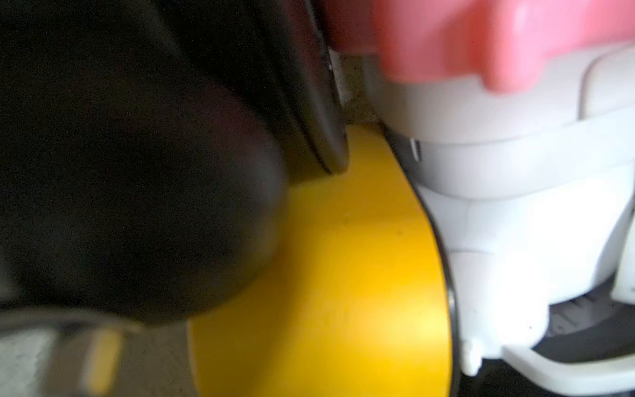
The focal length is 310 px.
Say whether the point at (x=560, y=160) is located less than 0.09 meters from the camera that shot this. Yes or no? Yes
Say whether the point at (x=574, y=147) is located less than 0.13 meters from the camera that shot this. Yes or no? Yes
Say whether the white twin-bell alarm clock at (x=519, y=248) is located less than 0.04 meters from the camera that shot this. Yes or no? No
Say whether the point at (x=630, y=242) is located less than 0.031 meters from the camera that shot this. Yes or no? No
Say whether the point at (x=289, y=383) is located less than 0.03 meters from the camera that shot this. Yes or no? No
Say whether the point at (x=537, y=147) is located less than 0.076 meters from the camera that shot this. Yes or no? Yes
